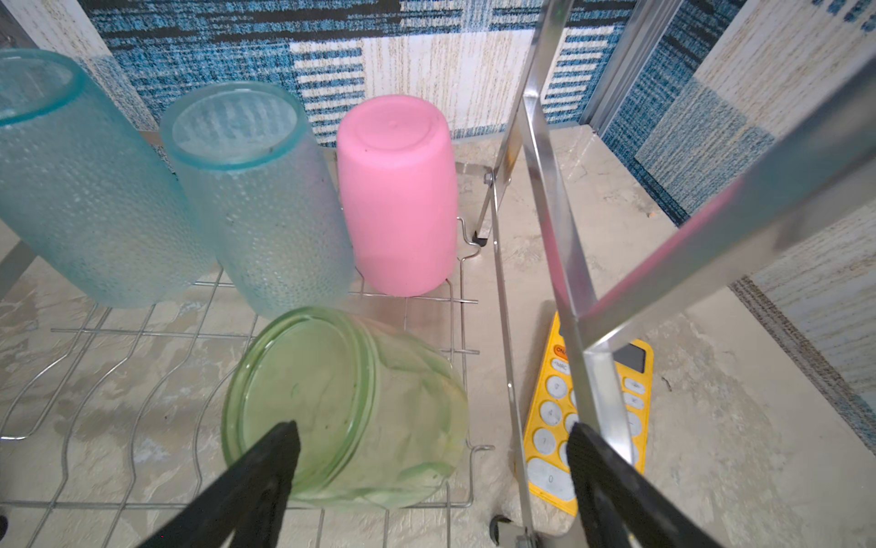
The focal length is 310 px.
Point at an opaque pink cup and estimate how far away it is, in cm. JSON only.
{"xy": [397, 168], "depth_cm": 14.6}
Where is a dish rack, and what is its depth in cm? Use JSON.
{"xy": [798, 191], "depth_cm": 5.5}
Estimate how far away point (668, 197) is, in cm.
42.6
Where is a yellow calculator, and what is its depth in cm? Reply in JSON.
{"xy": [552, 419], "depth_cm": 23.2}
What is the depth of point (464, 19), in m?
0.332
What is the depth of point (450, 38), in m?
0.343
